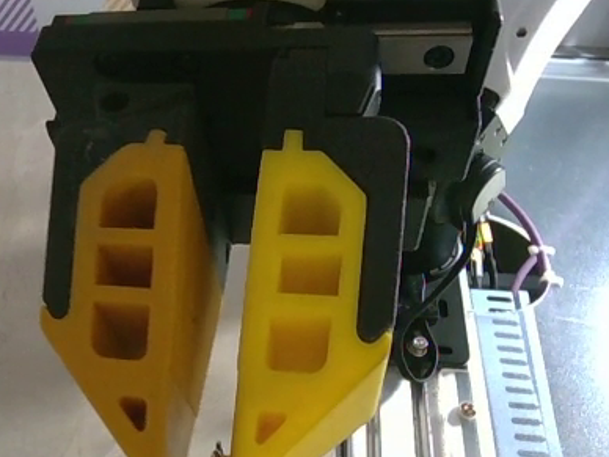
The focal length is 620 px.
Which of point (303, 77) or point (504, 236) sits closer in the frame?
point (303, 77)

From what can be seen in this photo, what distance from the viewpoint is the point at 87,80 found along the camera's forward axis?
12.7cm

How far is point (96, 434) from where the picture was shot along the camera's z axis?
0.365 m

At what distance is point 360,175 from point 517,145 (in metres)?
0.517

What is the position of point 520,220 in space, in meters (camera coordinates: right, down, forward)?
(0.168, -0.005, 0.514)

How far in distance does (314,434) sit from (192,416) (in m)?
0.030

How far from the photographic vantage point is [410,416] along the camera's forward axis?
1.303 ft

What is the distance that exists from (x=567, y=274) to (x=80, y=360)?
17.80 inches

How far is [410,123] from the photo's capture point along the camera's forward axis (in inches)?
5.74

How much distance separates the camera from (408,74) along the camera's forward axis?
139 mm

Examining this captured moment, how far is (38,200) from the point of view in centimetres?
49.9

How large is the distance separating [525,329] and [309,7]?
0.370 metres

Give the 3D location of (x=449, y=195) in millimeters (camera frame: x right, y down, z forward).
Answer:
(83, -18, 376)

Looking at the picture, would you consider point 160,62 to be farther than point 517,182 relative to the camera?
No

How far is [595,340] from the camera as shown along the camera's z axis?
0.450 m

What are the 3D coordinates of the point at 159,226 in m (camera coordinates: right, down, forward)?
(-0.026, 0.000, 0.110)

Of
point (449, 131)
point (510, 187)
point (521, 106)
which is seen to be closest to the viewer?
point (449, 131)

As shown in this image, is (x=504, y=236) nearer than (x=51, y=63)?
No

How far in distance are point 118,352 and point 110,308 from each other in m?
0.010

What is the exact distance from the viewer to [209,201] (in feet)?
0.454

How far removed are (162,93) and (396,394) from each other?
326mm

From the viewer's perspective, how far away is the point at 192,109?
0.403 feet

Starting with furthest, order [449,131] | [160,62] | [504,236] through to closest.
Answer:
[504,236] → [449,131] → [160,62]
